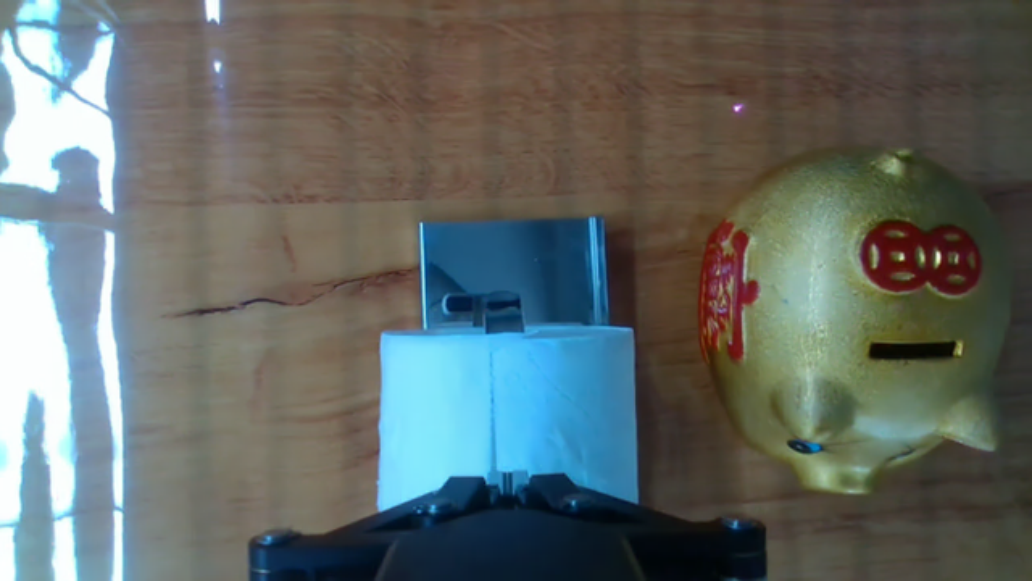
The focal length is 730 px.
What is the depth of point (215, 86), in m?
0.39
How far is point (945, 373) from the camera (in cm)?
29.1
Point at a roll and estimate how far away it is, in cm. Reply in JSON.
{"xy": [510, 402], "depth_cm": 28.3}
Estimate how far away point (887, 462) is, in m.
0.33
